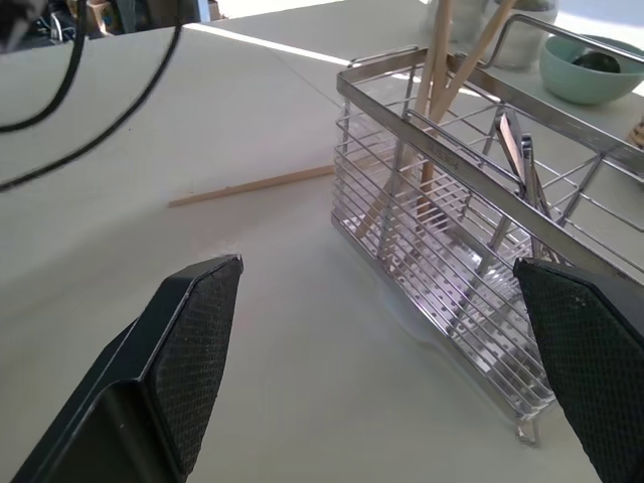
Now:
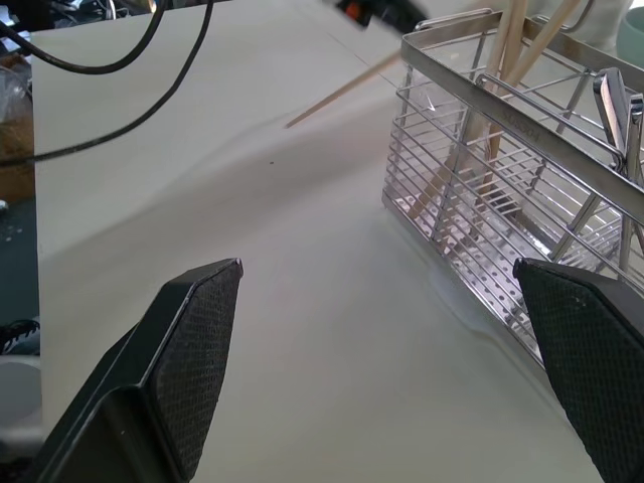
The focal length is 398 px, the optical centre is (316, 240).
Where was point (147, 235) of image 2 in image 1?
[96, 267]
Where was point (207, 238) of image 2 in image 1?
[159, 267]
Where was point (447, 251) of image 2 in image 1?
[392, 268]
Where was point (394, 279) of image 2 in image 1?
[344, 297]
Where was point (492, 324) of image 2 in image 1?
[435, 335]
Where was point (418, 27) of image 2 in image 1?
[352, 63]
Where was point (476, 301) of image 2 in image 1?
[420, 314]
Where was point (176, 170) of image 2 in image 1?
[125, 198]
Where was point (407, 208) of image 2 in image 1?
[353, 229]
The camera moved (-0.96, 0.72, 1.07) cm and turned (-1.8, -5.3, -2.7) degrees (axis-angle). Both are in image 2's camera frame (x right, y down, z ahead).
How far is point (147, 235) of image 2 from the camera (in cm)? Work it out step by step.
In image 1: (96, 267)
Lens distortion: small
With the camera's turn undone = (96, 267) rotated by (1.8, 5.3, 2.7) degrees = (141, 244)
Shift in y = 244 - 235 = 9 px, too small to triangulate
Depth: about 31.4 cm
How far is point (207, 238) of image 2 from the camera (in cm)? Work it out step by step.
In image 1: (159, 267)
Lens distortion: small
With the camera's turn undone = (159, 267) rotated by (1.8, 5.3, 2.7) degrees = (200, 247)
Shift in y = 247 - 238 = 9 px, too small to triangulate
Depth: about 31.1 cm
